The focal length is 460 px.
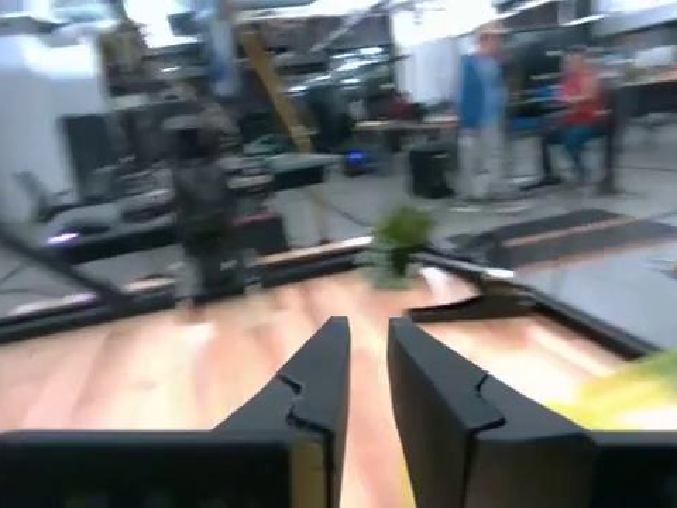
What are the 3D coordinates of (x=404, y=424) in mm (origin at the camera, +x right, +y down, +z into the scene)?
(13, 34, 90)

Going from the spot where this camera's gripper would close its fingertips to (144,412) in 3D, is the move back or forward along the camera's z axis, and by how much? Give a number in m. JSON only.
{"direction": "forward", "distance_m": 0.330}

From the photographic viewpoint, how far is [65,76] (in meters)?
3.448

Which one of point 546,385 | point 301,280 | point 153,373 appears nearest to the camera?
point 546,385

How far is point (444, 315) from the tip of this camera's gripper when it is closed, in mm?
458

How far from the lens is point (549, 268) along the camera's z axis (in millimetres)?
2809

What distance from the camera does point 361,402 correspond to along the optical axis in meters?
0.416

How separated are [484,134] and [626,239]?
5.650ft

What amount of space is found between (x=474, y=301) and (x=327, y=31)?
4596 mm

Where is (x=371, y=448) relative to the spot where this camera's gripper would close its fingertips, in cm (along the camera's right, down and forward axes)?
(1.7, 13.3, 24.9)

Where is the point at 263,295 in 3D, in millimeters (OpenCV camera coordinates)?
(-118, 65, 711)

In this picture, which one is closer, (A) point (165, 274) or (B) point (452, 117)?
(A) point (165, 274)

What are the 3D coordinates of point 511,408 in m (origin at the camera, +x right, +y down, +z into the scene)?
(0.024, 0.022, 0.064)

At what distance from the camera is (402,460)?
0.342m

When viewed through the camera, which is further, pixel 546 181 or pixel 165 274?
pixel 546 181

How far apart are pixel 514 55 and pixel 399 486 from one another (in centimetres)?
461.2

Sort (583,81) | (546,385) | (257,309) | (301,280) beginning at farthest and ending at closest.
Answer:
(583,81)
(301,280)
(257,309)
(546,385)

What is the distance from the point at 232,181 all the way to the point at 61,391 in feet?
1.008

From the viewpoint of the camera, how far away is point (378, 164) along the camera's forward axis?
4.895 meters

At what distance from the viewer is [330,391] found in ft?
0.226

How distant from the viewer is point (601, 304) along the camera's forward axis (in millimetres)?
2301

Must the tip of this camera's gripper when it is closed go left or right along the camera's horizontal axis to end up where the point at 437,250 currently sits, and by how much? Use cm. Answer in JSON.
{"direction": "right", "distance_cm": 14.3}

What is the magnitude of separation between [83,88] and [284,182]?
3151 mm

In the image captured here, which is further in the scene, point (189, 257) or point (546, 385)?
point (189, 257)

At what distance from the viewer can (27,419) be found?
450mm

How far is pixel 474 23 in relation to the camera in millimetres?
4360

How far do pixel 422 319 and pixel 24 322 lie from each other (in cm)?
58.7
